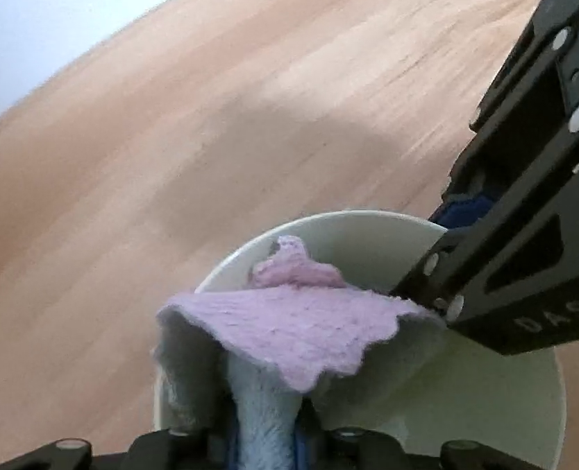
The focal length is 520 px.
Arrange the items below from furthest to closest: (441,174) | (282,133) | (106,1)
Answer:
(106,1) → (282,133) → (441,174)

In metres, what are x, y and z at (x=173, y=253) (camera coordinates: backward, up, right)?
(-0.230, -0.008, -0.052)

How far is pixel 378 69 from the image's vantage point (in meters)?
0.279

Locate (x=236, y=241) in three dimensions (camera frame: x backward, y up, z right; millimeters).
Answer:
(-229, -3, -23)

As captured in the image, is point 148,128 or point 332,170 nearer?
point 332,170

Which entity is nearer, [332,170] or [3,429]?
[3,429]

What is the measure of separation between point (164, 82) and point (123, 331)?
6.06 inches

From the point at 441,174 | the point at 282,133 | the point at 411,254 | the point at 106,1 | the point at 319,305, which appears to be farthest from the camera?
the point at 106,1

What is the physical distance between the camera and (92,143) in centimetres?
27.4

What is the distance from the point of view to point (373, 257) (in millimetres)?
146

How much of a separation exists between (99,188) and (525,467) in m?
0.234

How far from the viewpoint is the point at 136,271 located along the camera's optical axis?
227 millimetres

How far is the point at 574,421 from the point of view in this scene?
0.170 meters

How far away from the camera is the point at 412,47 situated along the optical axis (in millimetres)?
287

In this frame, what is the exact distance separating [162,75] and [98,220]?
0.340ft

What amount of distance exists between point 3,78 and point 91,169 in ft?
0.347

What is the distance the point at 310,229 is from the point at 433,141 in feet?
0.428

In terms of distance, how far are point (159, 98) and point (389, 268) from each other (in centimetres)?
19.4

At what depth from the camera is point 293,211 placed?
234 millimetres

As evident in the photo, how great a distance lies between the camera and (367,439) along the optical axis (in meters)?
0.095

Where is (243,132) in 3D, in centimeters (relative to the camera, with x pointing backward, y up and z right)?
(-26.3, 5.3, -2.3)

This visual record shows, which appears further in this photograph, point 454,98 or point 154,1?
point 154,1

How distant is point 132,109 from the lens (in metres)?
0.284
